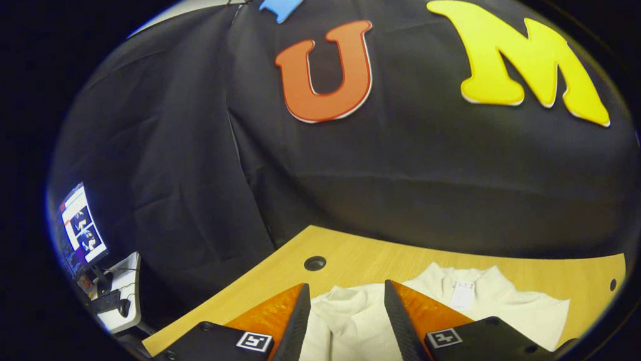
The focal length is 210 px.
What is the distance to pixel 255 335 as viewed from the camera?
57mm

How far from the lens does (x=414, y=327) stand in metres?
0.061

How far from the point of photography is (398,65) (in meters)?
0.323

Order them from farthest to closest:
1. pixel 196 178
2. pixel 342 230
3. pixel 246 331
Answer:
pixel 196 178 → pixel 342 230 → pixel 246 331

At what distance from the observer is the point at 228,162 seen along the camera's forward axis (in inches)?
27.11

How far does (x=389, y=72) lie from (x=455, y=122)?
17.8 centimetres

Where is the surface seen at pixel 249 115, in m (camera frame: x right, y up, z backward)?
(-0.254, 0.260, -0.640)

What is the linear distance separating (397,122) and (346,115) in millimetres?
124

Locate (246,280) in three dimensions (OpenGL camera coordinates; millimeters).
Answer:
(-193, -272, -414)

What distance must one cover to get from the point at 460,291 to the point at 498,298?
80 millimetres

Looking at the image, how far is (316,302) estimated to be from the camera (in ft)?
0.995

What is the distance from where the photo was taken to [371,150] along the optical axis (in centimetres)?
43.0

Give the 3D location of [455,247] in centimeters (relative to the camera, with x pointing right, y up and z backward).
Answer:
(30.3, -16.8, -35.2)

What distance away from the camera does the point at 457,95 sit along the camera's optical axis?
0.886 feet

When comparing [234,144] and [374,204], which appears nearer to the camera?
[374,204]

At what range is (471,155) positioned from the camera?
0.288 m

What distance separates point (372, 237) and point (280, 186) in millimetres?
361

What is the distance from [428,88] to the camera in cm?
30.3

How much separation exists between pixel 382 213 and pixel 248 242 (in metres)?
0.555

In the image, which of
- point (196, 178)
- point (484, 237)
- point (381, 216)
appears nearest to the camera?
point (484, 237)

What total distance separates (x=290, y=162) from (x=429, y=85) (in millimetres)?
446

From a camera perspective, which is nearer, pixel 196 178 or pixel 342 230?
pixel 342 230

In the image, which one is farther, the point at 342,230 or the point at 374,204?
the point at 342,230
